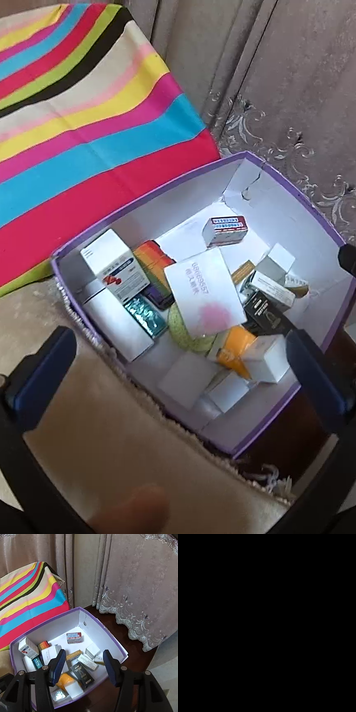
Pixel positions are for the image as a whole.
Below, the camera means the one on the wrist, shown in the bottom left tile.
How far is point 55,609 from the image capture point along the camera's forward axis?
0.318m

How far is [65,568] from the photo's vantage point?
1.880ft

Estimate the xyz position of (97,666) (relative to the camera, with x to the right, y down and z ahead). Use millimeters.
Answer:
(34, 160, 288)

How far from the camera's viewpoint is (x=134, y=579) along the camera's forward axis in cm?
61.6

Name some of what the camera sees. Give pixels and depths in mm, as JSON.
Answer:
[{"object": "cartons", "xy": [85, 662], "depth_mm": 269}, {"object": "dark wood table", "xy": [136, 653], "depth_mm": 843}]

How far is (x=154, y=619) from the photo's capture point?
0.599m

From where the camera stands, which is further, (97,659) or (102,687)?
(102,687)

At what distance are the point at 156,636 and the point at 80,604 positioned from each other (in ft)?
3.089

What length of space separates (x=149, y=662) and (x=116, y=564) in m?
1.102

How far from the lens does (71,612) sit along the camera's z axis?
12.25 inches

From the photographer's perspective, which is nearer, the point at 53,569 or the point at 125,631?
the point at 53,569

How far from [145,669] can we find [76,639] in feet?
2.827

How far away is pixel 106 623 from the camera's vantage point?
3.566 ft

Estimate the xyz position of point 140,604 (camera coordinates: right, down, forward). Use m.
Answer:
(0.480, -0.177, 0.676)

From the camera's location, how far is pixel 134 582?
0.631 m

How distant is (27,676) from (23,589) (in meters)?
0.589

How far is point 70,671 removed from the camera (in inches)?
10.31

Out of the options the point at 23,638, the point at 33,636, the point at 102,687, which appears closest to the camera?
the point at 23,638
